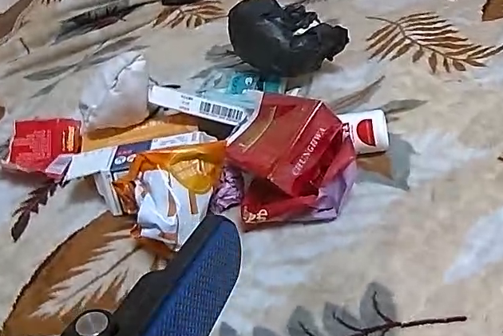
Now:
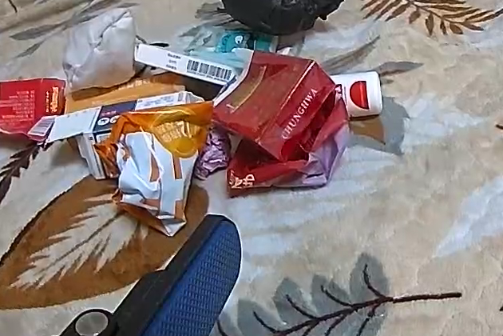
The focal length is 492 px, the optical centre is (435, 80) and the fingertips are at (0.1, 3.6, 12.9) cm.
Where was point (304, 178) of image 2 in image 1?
[315, 212]
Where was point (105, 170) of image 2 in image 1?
[123, 207]
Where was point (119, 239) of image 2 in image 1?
[137, 272]
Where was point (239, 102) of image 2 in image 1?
[251, 141]
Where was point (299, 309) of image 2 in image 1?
[311, 335]
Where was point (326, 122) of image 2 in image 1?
[335, 159]
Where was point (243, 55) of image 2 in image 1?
[254, 97]
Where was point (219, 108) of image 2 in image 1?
[232, 147]
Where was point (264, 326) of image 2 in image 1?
out of view
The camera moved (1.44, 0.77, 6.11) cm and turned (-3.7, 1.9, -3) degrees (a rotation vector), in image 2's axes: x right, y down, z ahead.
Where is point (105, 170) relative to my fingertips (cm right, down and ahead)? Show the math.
In image 1: (123, 207)
Lens distortion: too large to triangulate
Depth: about 26.8 cm
Right of the camera: about -21.8 cm
Down from the camera: about 5.9 cm
Offset = (right, down, depth) - fingertips = (-21.8, 5.9, 26.8) - (0.1, 3.6, 12.9) = (-21.9, 2.3, 13.9) cm
Between the fingers? no
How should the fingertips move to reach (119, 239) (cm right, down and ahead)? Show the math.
In image 1: (137, 272)
Lens distortion: too large to triangulate
Depth: about 22.9 cm
Right of the camera: about -18.2 cm
Down from the camera: about 9.1 cm
Offset = (right, down, depth) - fingertips = (-18.2, 9.1, 22.9) - (0.1, 3.6, 12.9) = (-18.3, 5.5, 10.0) cm
Between the fingers? no
